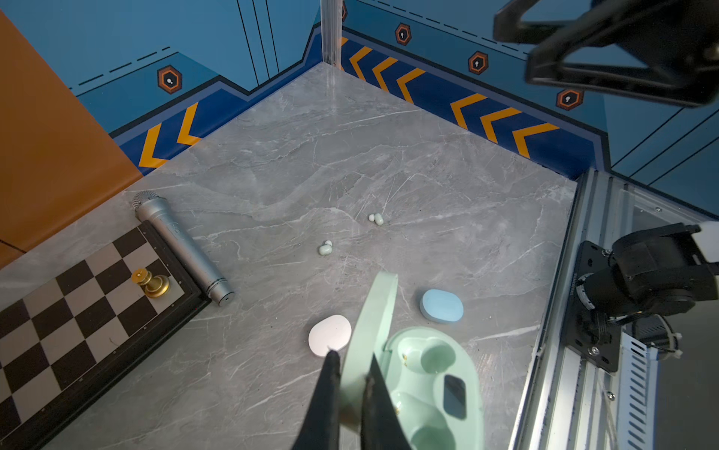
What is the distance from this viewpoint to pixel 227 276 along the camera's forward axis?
1.290 feet

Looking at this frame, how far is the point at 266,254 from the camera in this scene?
0.416 m

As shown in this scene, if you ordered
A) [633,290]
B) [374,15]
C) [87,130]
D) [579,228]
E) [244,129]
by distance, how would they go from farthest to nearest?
1. [374,15]
2. [244,129]
3. [579,228]
4. [87,130]
5. [633,290]

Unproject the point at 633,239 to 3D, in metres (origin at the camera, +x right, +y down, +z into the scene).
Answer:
(0.361, 0.022, 0.320)

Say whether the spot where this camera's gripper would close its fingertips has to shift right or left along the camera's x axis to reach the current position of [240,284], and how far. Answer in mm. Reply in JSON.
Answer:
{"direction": "left", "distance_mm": 168}

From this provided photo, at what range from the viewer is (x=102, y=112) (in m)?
0.413

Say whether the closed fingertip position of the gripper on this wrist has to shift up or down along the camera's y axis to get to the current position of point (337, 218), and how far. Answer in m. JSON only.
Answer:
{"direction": "up", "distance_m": 0.054}

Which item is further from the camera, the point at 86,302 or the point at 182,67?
the point at 182,67

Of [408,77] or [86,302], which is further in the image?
[408,77]

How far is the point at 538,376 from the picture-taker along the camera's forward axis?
34.9 cm

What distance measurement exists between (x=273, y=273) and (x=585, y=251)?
0.537 meters

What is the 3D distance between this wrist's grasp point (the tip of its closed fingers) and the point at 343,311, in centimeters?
29.2

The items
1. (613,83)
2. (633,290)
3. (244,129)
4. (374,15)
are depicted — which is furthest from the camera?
(374,15)

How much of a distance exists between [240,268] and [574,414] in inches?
19.73

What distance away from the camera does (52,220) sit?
428 mm

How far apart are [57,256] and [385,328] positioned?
0.562 m

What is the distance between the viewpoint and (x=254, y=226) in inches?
17.40

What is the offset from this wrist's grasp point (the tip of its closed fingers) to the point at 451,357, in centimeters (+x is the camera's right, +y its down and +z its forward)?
(4.3, 0.3, 1.2)

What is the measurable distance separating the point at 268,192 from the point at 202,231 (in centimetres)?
12.9

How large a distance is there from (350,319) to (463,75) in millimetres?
586

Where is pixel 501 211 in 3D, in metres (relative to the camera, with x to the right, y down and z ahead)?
(0.294, -0.016, 0.488)

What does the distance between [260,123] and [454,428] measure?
24.35 inches

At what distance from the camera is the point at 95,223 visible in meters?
0.428

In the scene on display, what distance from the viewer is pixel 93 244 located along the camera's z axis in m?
0.408

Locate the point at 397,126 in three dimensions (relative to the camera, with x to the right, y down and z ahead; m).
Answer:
(0.114, -0.210, 0.604)

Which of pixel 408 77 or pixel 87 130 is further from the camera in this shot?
pixel 408 77

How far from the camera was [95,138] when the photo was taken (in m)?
0.420
